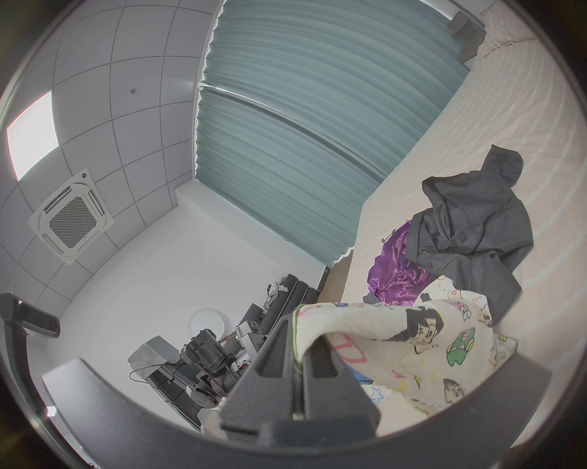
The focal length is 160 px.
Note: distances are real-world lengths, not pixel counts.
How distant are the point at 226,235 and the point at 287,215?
1012 mm

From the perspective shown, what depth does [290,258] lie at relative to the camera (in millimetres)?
2346

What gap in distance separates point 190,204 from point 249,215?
3.384 feet

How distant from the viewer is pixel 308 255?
2.495m

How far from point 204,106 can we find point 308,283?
289.0 centimetres

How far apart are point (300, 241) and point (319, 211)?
25.70 inches

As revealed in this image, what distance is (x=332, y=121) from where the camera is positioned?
123.3 cm

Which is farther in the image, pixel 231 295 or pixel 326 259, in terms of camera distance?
pixel 326 259

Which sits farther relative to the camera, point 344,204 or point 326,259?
point 326,259

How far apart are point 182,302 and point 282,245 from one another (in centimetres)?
166.6

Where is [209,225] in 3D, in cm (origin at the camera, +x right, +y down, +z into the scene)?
(-135.7, -15.2, 236.9)

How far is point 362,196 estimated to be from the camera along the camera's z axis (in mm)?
1582

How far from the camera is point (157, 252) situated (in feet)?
6.389

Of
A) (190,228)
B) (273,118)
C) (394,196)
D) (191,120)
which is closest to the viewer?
(394,196)

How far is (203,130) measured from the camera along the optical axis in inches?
71.88

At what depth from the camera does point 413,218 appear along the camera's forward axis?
1.201ft

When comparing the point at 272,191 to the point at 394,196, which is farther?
the point at 272,191

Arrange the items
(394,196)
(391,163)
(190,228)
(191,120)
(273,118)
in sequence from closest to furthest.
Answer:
1. (394,196)
2. (391,163)
3. (273,118)
4. (191,120)
5. (190,228)

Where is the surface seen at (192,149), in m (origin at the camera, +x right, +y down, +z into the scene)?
(-1.635, -1.377, 2.092)

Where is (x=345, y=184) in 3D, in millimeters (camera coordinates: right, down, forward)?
(556, -530, 1584)

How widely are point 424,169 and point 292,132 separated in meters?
1.295

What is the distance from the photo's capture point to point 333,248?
224.3cm

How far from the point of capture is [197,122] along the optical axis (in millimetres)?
1780
